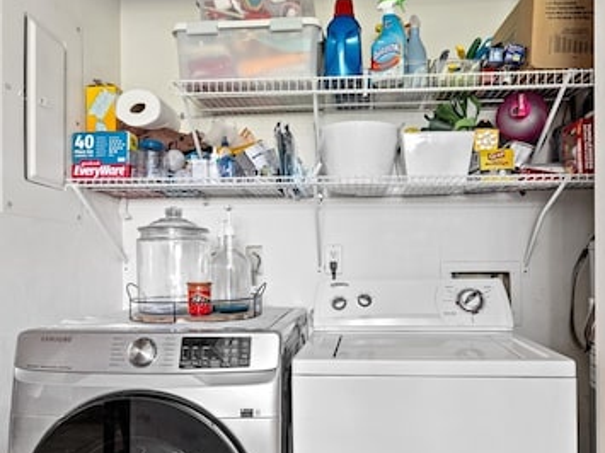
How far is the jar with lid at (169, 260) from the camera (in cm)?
197.9
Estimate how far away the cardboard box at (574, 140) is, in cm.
164.0
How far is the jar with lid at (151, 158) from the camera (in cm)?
187.2
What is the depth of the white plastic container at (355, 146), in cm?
175.0
